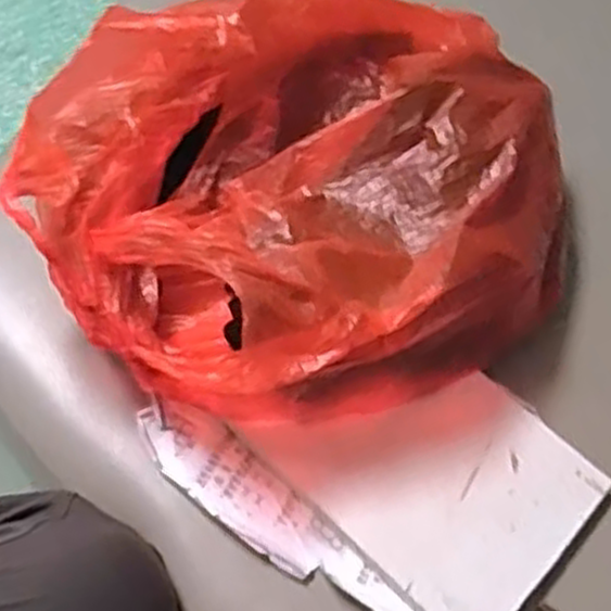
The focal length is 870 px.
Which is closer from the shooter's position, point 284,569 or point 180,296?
point 284,569

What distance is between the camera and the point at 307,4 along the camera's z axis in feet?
2.044

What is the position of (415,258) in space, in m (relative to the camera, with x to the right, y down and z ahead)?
(0.074, -0.032, 0.585)

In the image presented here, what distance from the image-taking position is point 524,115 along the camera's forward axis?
641 mm

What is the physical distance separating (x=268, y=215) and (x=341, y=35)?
179 millimetres

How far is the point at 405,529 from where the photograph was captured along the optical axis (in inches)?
22.77

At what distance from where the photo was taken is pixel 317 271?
53.4cm

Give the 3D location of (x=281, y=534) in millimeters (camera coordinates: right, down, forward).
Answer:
(-16, 149, 572)

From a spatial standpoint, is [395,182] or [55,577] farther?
[395,182]

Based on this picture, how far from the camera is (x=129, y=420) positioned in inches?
23.94

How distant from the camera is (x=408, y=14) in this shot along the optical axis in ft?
2.256

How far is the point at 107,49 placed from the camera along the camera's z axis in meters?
0.626

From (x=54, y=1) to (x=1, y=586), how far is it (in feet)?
3.772

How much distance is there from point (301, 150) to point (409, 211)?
91 mm

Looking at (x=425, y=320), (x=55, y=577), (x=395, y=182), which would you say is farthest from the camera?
(x=395, y=182)

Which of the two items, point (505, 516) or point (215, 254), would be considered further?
point (505, 516)

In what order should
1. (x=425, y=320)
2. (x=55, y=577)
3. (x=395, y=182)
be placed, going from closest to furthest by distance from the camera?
(x=55, y=577)
(x=425, y=320)
(x=395, y=182)

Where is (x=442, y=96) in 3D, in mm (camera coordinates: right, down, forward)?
(97, -149, 614)

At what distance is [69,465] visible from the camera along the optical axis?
2.009 ft

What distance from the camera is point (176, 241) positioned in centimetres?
53.2

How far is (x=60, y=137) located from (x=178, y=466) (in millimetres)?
257

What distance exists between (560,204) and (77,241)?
0.375 meters

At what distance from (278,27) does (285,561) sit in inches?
14.81
